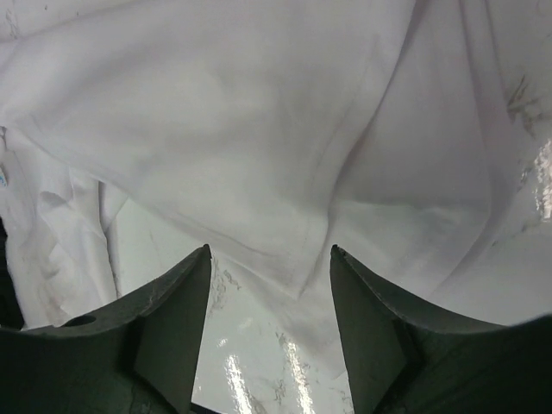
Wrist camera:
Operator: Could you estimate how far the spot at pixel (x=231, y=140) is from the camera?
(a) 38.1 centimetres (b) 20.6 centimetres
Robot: (b)
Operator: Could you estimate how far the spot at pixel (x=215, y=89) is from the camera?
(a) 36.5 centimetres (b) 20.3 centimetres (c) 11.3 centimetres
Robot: (b)
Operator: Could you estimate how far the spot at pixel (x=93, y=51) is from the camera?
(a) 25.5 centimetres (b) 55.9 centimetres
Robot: (a)
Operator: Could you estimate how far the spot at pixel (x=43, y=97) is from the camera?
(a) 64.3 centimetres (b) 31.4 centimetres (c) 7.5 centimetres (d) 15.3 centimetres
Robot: (b)
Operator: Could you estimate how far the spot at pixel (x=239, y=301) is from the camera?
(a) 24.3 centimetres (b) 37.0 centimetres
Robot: (a)
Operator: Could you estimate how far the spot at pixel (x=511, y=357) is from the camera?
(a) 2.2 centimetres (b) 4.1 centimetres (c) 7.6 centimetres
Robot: (b)
